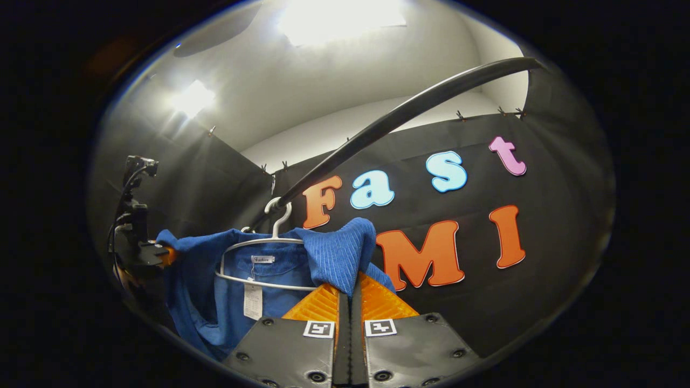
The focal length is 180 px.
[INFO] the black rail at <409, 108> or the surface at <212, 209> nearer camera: the black rail at <409, 108>
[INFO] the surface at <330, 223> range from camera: 36 inches
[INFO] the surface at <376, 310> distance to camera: 3 inches
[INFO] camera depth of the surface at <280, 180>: 50 inches
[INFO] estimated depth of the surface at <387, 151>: 39 inches
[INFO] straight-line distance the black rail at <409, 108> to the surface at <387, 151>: 36 inches
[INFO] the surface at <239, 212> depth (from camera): 37 inches
